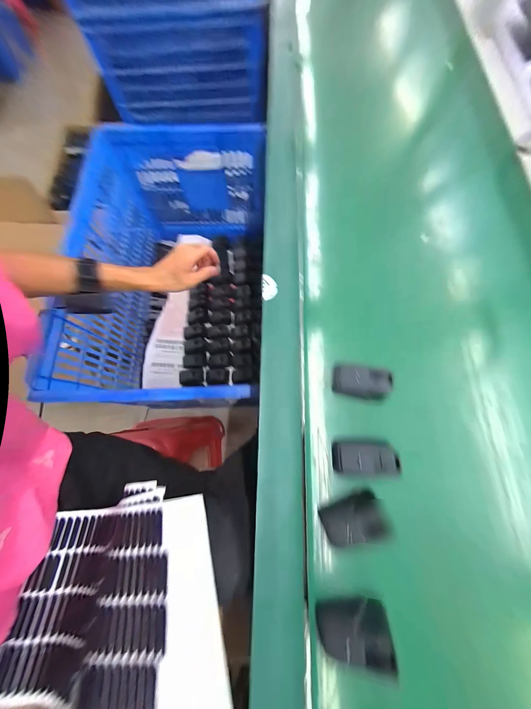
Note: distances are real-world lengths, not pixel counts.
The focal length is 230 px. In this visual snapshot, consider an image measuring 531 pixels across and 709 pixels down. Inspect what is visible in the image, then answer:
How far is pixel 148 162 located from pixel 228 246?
29.9 centimetres

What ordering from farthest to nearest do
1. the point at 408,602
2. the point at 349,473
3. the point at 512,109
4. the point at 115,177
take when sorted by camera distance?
the point at 408,602 > the point at 115,177 > the point at 512,109 > the point at 349,473

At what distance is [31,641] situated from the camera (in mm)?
261

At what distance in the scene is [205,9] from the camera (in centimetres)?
70.5

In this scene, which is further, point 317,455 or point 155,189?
point 155,189

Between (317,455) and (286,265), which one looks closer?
(317,455)

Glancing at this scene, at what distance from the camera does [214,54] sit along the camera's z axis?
79.1 centimetres

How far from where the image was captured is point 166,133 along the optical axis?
22.65 inches

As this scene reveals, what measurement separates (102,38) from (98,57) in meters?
0.085

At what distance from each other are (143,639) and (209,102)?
1.447 m

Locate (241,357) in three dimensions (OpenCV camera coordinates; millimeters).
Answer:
(-69, 9, 655)

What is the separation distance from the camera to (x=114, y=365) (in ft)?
1.956

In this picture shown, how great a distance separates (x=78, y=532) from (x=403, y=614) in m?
1.512

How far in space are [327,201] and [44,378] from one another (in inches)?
84.11

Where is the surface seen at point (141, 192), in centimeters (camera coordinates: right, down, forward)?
(-39.2, -50.9, 72.3)

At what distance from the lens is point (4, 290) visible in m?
0.326

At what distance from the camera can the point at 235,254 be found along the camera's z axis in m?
0.749

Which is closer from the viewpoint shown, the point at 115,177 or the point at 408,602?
the point at 115,177

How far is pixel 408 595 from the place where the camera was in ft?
3.658

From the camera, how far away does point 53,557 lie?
0.971 ft

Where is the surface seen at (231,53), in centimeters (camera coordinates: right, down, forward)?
(-11.6, -103.5, 78.8)

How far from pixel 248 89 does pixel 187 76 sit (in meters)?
0.220

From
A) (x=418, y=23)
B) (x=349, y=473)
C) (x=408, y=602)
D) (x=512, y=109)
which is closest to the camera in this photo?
(x=349, y=473)
